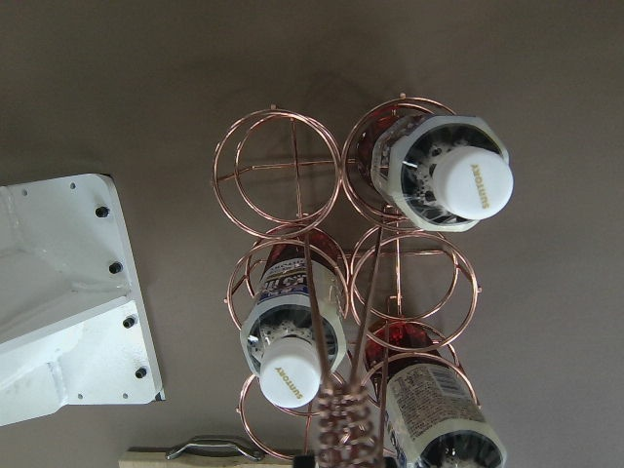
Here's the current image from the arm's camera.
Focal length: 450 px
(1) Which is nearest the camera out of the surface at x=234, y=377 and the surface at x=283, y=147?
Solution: The surface at x=283, y=147.
